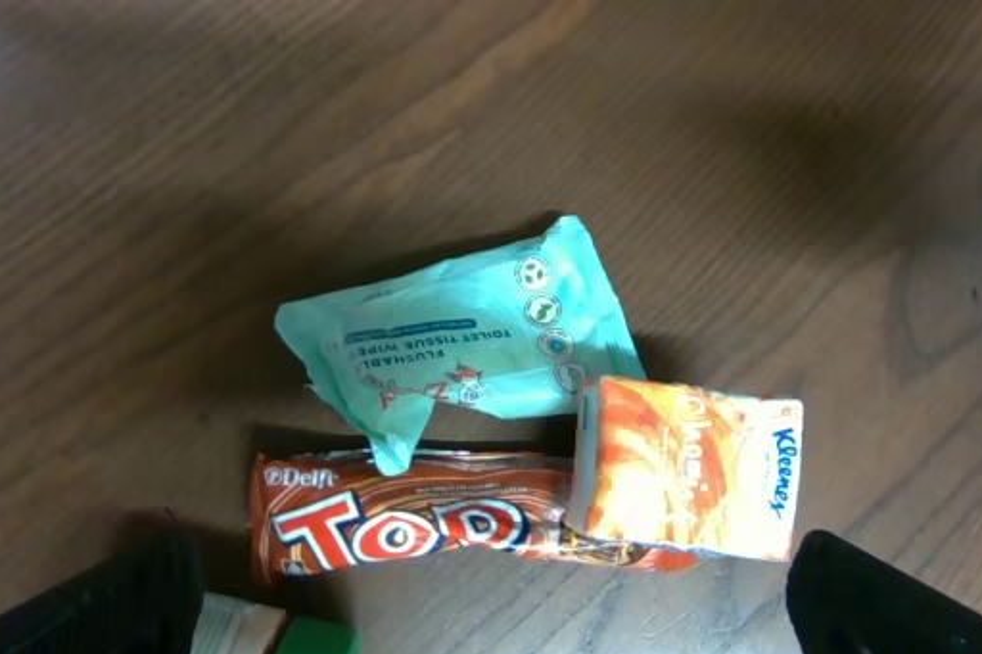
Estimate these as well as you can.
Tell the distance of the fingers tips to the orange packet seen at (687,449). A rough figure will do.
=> 0.12 m
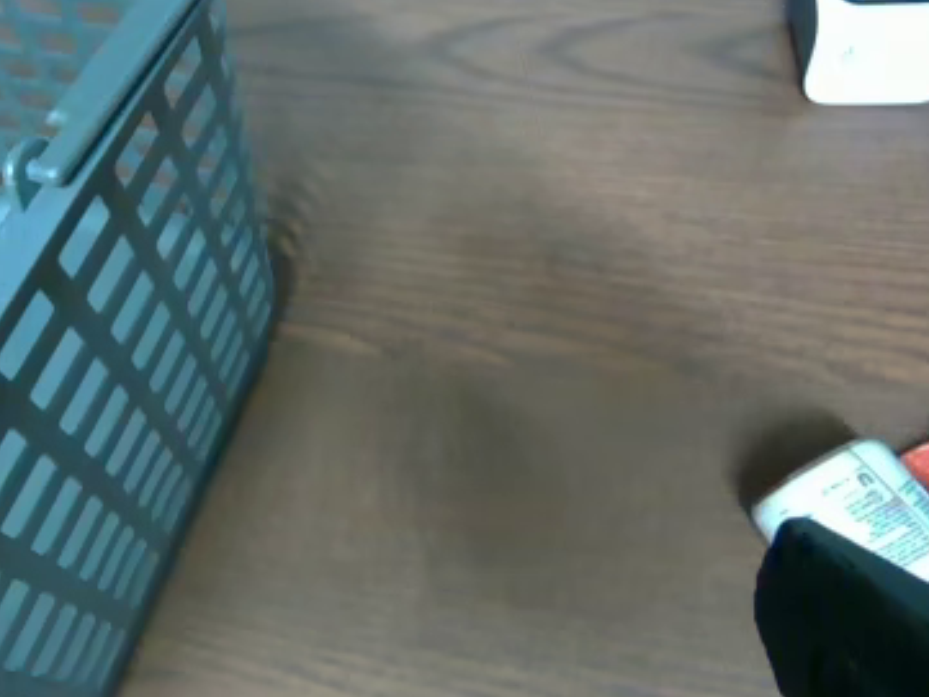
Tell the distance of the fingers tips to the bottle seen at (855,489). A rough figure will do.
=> 0.33 m
